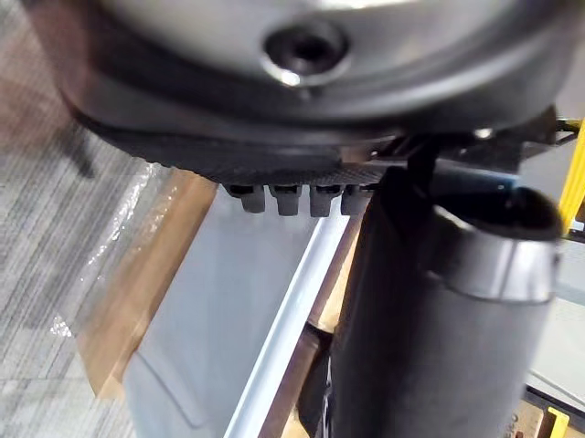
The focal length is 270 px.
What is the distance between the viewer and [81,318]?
611 mm

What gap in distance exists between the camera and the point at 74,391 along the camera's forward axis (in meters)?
0.641

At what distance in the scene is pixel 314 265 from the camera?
0.944 feet

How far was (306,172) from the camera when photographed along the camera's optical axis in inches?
2.99

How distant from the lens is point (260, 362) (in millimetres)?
281

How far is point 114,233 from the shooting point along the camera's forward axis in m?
0.611

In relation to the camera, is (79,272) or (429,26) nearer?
(429,26)

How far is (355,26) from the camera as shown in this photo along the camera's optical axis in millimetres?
37

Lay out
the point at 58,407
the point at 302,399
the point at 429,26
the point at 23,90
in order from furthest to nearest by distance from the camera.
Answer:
the point at 58,407 > the point at 23,90 > the point at 302,399 > the point at 429,26

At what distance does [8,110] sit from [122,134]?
0.640 m

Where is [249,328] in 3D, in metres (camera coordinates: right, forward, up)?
(-0.062, 0.311, -0.109)

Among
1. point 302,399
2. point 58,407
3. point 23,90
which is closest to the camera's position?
point 302,399

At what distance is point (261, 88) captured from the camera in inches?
1.75

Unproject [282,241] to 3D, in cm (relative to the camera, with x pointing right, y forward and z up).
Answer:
(-2.6, 32.5, -0.9)

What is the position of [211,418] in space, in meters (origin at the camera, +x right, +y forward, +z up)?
(-0.104, 0.304, -0.206)

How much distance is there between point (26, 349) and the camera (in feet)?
1.823

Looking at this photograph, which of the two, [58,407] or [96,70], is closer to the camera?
[96,70]

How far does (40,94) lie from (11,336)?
473mm

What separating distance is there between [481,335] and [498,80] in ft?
0.129

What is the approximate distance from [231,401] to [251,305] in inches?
3.96

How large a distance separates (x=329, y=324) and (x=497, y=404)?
0.272 m

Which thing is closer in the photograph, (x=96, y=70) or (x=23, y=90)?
(x=96, y=70)

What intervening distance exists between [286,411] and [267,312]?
12.0 centimetres
